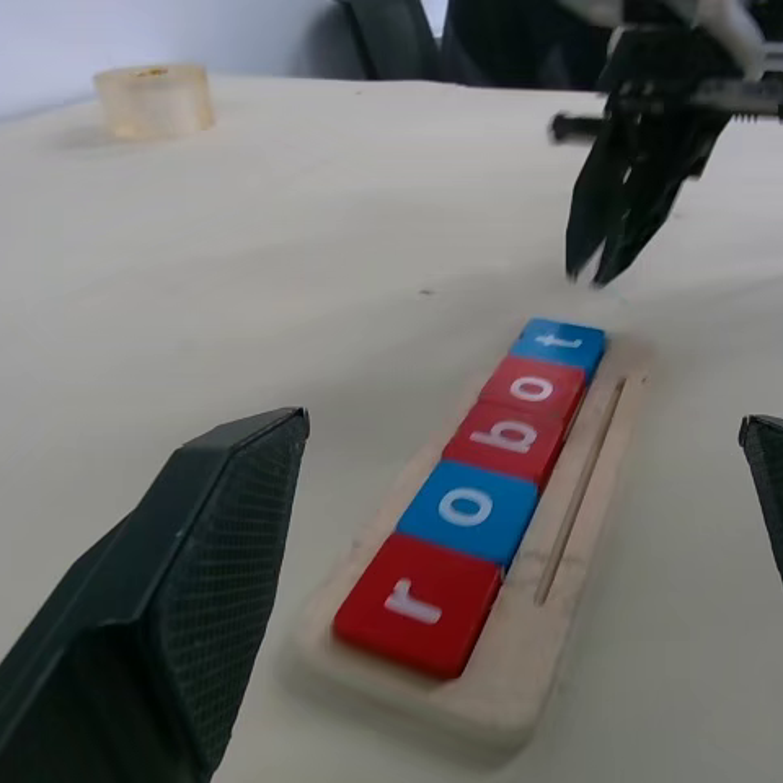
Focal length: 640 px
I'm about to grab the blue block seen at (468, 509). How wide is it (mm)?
31 millimeters
